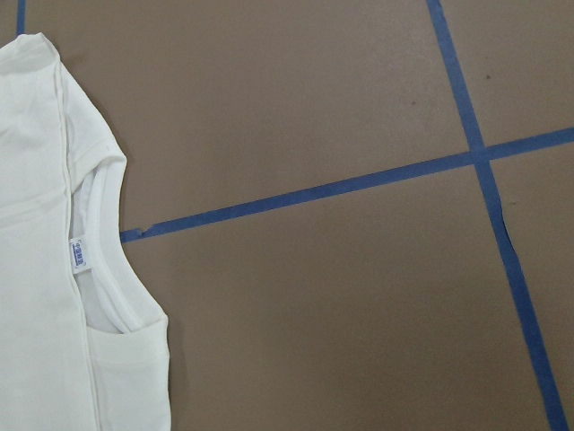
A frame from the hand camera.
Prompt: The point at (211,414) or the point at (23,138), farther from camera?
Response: the point at (23,138)

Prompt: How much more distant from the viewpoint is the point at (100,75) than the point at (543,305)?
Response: 13.9 cm

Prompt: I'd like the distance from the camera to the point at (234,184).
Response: 33.2 cm

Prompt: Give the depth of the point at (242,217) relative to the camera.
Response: 32.3 cm

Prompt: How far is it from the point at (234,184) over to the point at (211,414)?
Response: 17.0 cm

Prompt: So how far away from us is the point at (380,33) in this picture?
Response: 33.3 cm

